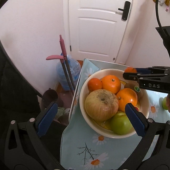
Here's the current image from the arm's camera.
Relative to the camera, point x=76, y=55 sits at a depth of 130cm.
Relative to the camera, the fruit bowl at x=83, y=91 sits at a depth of 20cm.
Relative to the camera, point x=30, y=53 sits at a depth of 48cm.
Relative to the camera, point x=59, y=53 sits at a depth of 99cm.
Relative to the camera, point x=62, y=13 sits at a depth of 68cm.
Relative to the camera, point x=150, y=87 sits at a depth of 10cm.
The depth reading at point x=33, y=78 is 60cm.
